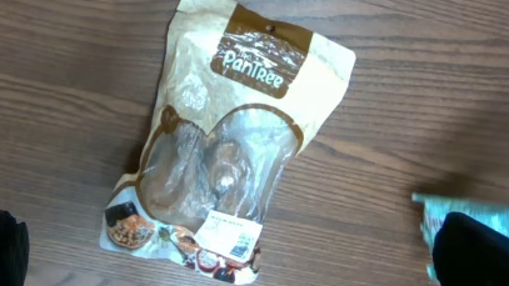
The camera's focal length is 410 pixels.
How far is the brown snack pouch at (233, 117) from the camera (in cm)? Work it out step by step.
Actual span ≈ 21.6 cm
Endpoints: (175, 262), (273, 21)
Apparent span = √((273 − 175)² + (262 − 21)²) = 260 px
Distance from the camera = focal length × actual span / apparent span = 410 × 21.6 / 260 = 34.1 cm
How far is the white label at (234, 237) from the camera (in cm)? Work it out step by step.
Actual span ≈ 4.6 cm
Endpoints: (202, 227), (254, 244)
Apparent span = √((254 − 202)² + (244 − 227)²) = 55 px
Distance from the camera = focal length × actual span / apparent span = 410 × 4.6 / 55 = 34.3 cm
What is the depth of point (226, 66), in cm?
32.9
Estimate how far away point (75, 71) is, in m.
0.34
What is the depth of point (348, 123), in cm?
36.3
